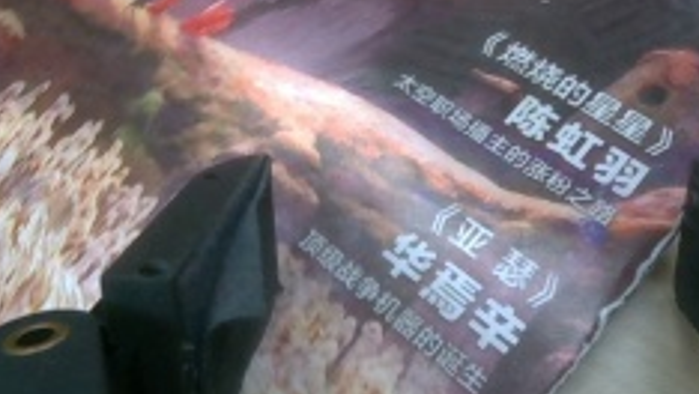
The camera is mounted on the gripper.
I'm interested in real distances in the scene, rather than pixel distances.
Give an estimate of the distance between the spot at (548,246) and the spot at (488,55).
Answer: About 3.8cm.
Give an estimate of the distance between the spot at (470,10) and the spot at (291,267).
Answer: About 5.9cm.
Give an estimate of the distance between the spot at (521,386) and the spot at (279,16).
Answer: About 8.2cm.
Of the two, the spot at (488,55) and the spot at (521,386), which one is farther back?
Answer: The spot at (488,55).
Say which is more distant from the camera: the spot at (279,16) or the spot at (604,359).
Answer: The spot at (279,16).
